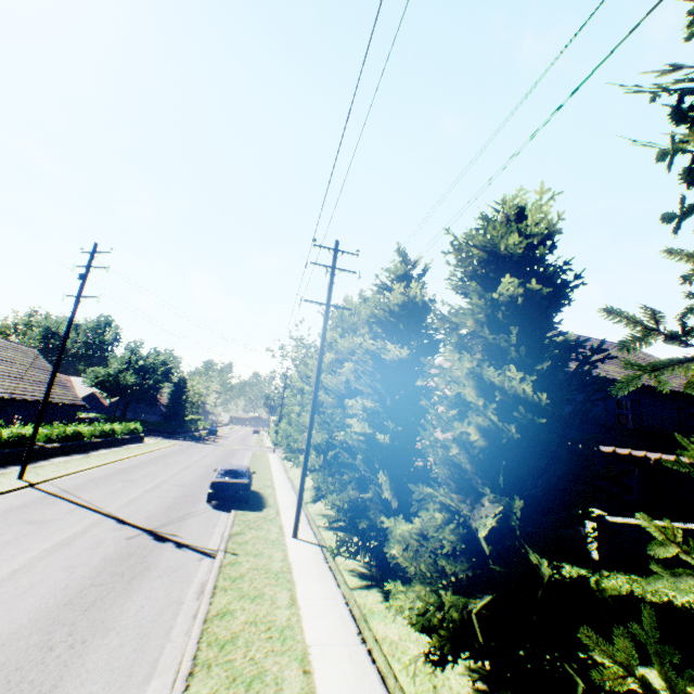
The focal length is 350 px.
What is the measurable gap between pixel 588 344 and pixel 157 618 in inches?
1060

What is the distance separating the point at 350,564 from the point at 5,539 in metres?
9.74

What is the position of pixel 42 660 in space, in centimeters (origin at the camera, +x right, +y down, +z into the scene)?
(-474, 489, 541)

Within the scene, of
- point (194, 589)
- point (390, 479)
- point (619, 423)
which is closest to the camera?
point (194, 589)

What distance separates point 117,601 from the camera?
23.9ft

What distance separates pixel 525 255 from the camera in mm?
6246

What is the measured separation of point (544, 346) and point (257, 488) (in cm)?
1887

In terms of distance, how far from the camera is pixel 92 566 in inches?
340

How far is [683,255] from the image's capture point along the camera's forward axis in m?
3.08

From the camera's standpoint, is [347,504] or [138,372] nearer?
[347,504]

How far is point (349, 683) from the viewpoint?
18.4 ft

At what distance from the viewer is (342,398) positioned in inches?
659

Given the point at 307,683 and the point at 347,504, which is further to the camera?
the point at 347,504

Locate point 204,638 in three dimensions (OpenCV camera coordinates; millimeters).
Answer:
(-2580, 5267, 6277)

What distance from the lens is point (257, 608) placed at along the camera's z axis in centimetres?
747

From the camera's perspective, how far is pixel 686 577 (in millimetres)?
3201

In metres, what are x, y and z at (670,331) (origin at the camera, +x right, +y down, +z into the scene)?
(2.67, -0.13, 2.87)

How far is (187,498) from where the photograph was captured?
1661 cm

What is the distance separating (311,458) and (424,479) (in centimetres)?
706

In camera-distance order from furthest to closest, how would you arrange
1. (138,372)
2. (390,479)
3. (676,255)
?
(138,372), (390,479), (676,255)

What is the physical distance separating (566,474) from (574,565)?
850 centimetres

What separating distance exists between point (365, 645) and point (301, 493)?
21.2ft

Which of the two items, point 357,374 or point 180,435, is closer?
point 357,374
